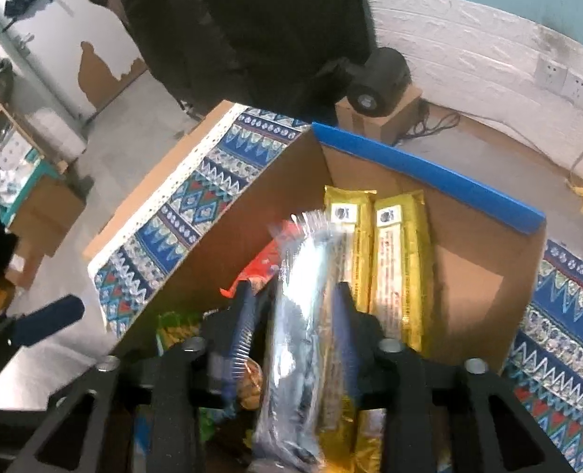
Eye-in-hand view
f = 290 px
Point to a long silver packet. Not visible? Then just say 'NOT_FOUND'.
Answer: (304, 337)
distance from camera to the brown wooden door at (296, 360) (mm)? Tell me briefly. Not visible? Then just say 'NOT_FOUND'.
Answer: NOT_FOUND
Of the spot at pixel (182, 156) and the box at (469, 271), which one is farther from the camera? Use a full sentence. Not visible? Then just say 'NOT_FOUND'.
Answer: Between the box at (469, 271) and the spot at pixel (182, 156), the greater distance from the camera belongs to the spot at pixel (182, 156).
Check whether the distance from the camera to the gold packets at (401, 262) is below 90 mm. True or false? Not visible? Then just say 'NOT_FOUND'.
Answer: False.
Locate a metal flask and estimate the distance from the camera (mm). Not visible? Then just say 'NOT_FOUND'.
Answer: NOT_FOUND
